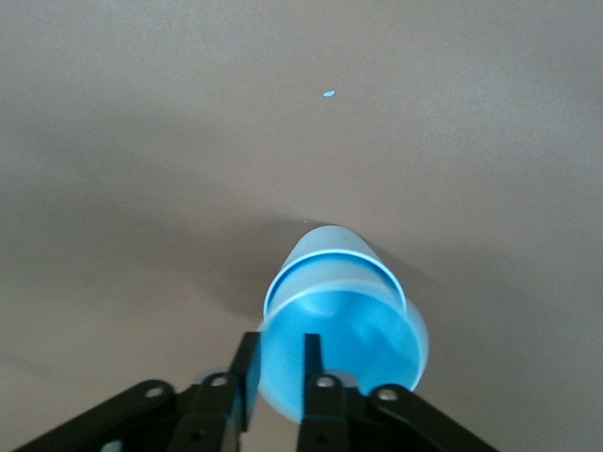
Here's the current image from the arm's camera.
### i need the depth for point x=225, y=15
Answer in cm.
26.4 centimetres

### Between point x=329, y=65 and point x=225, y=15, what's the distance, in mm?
84 millimetres

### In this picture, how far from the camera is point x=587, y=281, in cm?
30.4 centimetres

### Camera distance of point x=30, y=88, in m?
0.287 metres

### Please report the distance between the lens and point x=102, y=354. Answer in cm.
35.3 centimetres

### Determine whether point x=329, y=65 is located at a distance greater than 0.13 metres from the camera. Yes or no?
Yes

